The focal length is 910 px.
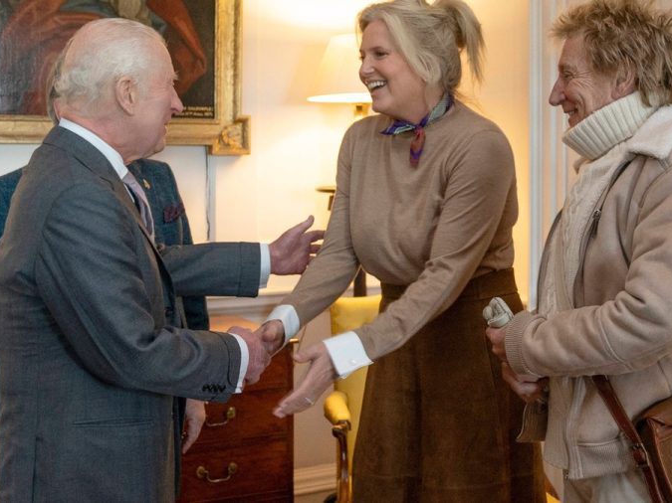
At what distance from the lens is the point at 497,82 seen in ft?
13.6

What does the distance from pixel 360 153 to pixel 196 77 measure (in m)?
1.49

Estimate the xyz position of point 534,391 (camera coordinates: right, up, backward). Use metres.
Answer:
(0.44, -0.31, -2.01)

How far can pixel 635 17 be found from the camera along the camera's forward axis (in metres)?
1.80

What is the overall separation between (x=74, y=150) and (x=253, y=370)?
24.7 inches

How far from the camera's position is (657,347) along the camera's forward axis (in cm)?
163

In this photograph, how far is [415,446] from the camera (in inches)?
102

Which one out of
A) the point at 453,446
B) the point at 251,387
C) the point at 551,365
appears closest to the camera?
the point at 551,365

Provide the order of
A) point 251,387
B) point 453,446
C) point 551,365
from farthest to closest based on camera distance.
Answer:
point 251,387
point 453,446
point 551,365

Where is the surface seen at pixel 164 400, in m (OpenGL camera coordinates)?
(-0.37, -0.32, -2.00)

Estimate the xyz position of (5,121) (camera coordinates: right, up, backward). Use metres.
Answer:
(-1.29, 0.51, -3.62)

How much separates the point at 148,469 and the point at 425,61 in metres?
1.29

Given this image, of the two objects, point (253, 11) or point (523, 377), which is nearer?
point (523, 377)

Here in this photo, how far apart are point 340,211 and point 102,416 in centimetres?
105

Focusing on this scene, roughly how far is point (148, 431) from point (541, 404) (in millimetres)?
874

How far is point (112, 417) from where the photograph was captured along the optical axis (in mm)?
1902

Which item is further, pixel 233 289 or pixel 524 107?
pixel 524 107

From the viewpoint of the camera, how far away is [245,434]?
3.53 m

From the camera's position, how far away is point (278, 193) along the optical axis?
4221 mm

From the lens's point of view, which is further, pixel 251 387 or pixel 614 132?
pixel 251 387

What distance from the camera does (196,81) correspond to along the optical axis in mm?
3915

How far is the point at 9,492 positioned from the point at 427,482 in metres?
1.14

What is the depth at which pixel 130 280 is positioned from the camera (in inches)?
71.5
